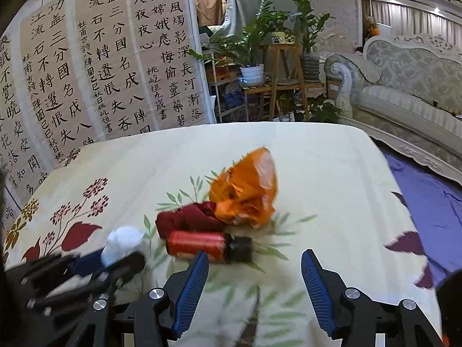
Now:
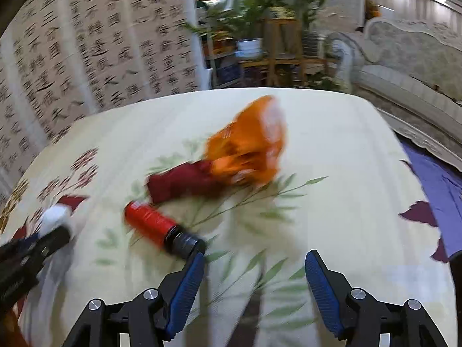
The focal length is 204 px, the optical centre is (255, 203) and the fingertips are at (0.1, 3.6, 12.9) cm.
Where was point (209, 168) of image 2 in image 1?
[213, 210]
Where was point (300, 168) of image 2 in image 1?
[294, 206]
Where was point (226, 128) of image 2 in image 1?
[227, 173]
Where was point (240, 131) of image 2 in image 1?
[238, 178]
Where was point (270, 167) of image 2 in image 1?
[266, 210]
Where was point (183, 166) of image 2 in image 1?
[190, 207]
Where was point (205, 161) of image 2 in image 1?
[210, 203]
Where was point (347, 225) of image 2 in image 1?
[335, 259]
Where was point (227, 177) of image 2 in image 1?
[228, 219]
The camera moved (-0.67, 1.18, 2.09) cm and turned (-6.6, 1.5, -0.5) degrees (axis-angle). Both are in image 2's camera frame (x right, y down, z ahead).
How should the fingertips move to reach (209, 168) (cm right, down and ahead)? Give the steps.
Same point in image 1: (213, 210)
Lens distortion: small
With the camera's turn undone = (213, 210) rotated by (6.6, -1.5, 0.5) degrees = (207, 186)
Disparity in y = 186 − 168 = 18 px
Pixels from centre = 186 − 203 = -17 px
Depth = (focal length × move down − pixels from centre × move ahead) / disparity = (204 × 1.18 − (-17) × 2.09) / 18 = (240.72 − (-35.53)) / 18 = 276.25 / 18 = 15.3 cm
Right of the camera ≈ -3.6 cm
Down from the camera ≈ -2.7 cm
From the fingertips = (right, down, depth) − fingertips = (-3.6, -2.7, 15.3) − (0.1, 3.6, 12.9) = (-3.7, -6.3, 2.4) cm
Between the fingers? no
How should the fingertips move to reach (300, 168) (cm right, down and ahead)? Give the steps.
Same point in image 1: (294, 206)
Lens distortion: small
With the camera's turn undone = (294, 206) rotated by (6.6, -1.5, 0.5) degrees = (289, 183)
Disparity in y = 183 − 168 = 15 px
Pixels from centre = 183 − 203 = -20 px
Depth = (focal length × move down − pixels from centre × move ahead) / disparity = (204 × 1.18 − (-20) × 2.09) / 15 = (240.72 − (-41.8)) / 15 = 282.52 / 15 = 18.8 cm
Right of the camera ≈ 4.3 cm
Down from the camera ≈ -3.4 cm
From the fingertips = (right, down, depth) − fingertips = (4.3, -3.4, 18.8) − (0.1, 3.6, 12.9) = (4.2, -7.0, 5.9) cm
Between the fingers? no
